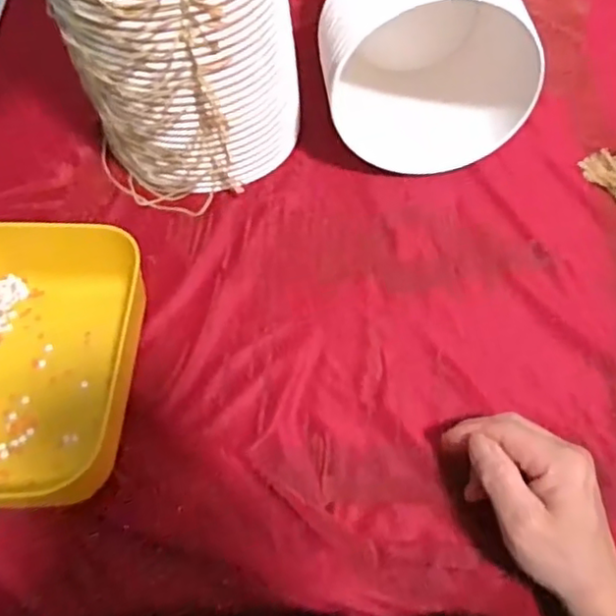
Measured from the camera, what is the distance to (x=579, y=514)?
34.4cm

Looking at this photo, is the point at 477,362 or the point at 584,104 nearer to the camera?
the point at 477,362

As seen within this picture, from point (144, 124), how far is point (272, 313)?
173 millimetres

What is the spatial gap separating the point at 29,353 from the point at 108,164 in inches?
7.15

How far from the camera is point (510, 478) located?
14.23 inches

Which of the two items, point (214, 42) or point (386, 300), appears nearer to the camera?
point (214, 42)

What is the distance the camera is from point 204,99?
0.465 metres

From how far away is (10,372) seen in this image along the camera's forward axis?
484 millimetres

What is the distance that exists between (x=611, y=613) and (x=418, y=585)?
4.50 inches

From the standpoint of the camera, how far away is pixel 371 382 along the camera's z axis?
0.467m

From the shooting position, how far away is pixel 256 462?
0.441 meters

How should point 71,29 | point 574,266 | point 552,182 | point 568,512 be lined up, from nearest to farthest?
point 568,512
point 71,29
point 574,266
point 552,182

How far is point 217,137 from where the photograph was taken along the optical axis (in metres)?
0.499

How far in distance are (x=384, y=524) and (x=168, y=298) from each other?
9.40 inches

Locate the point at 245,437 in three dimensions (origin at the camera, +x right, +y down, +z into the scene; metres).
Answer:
(-0.041, 0.090, 0.452)

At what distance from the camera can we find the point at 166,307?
0.508 m

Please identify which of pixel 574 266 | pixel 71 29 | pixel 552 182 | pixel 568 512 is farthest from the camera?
pixel 552 182

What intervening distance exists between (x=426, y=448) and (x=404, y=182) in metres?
0.239

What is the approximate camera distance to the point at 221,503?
16.78 inches

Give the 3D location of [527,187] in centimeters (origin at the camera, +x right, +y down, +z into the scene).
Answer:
(20.0, -11.0, 54.8)

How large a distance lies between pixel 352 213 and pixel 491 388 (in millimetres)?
192

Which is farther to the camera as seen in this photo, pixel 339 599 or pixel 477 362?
pixel 477 362

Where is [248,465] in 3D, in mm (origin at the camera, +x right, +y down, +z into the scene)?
(-38, 106, 439)
